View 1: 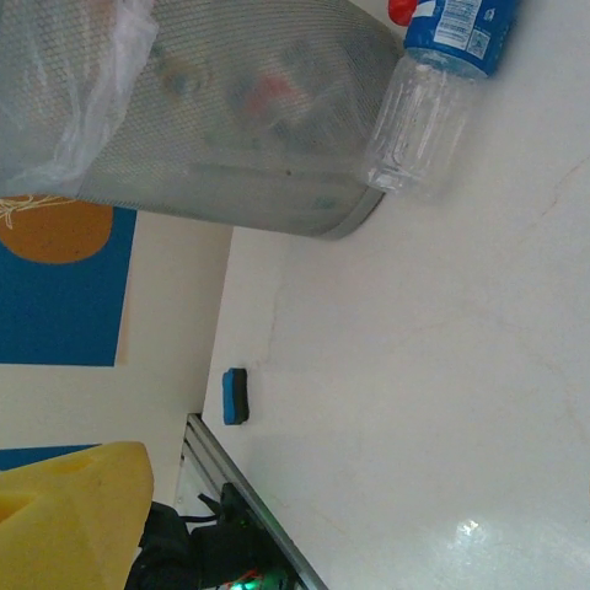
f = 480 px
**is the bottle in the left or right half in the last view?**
Right

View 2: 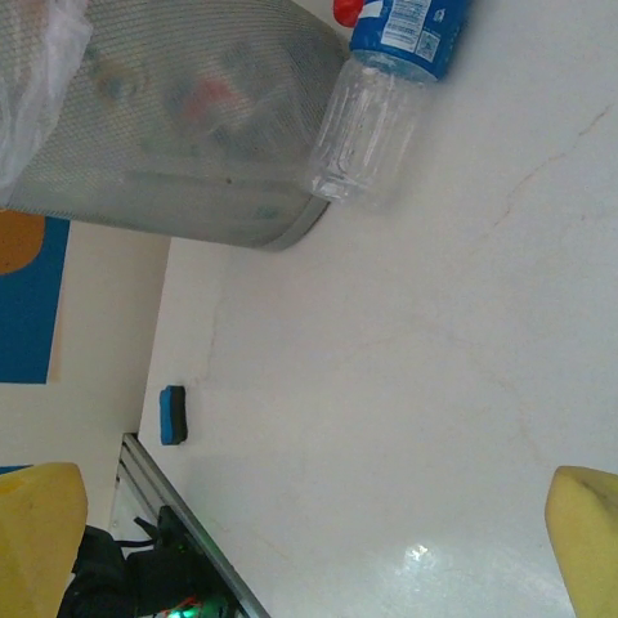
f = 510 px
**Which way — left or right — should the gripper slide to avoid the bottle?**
Left

